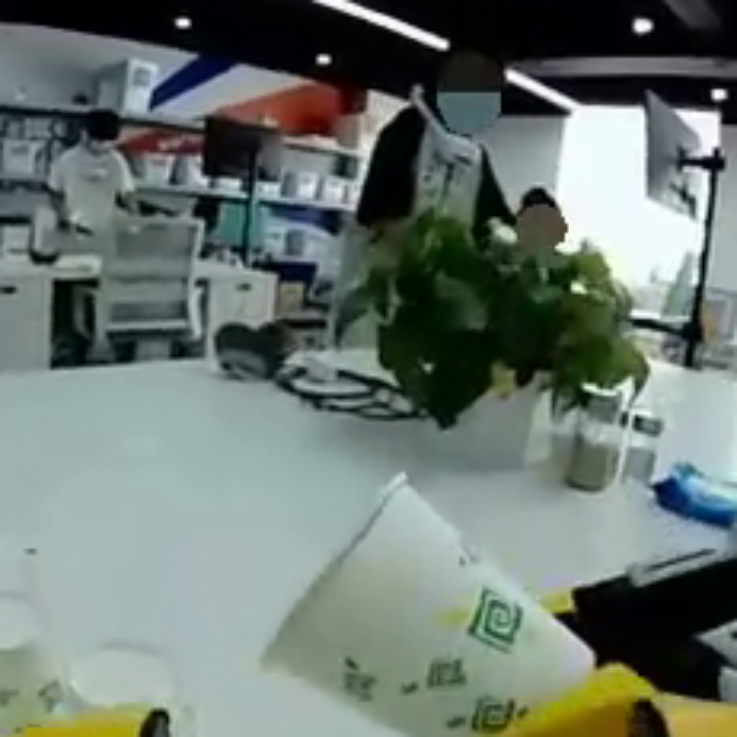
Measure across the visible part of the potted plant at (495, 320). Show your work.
Physical size ≈ 30.0 cm
Edges: (399, 384), (597, 254)
Apparent size = √((597 − 399)² + (384 − 254)²) = 237 px
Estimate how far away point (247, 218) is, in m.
4.107
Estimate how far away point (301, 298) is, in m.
5.389
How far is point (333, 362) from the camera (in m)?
1.308
